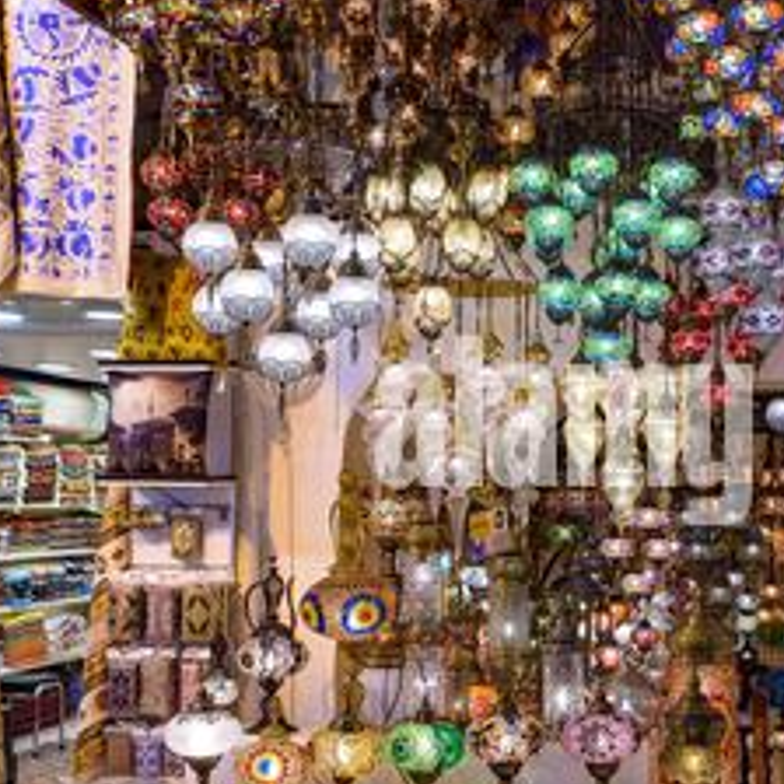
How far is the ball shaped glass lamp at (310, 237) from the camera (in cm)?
280.5
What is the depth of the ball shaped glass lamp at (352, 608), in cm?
329.5
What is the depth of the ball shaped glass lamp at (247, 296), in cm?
275.6
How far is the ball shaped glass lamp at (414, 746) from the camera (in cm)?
291.8
